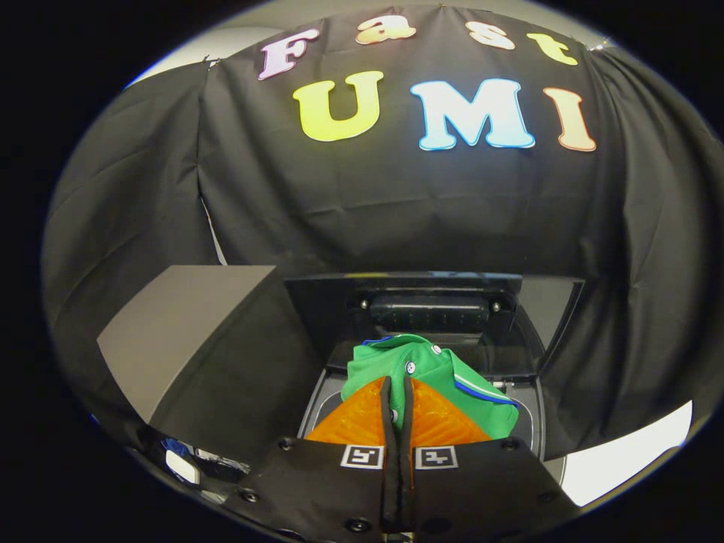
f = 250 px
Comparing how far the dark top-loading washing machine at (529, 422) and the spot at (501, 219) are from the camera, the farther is the spot at (501, 219).
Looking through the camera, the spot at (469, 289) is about twenty-five centimetres away.
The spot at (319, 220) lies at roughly eighty-six centimetres from the camera.
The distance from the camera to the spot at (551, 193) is fifty-eight centimetres.
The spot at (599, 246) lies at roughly sixty centimetres from the camera.
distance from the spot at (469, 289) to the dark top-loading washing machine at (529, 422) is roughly twenty-five centimetres
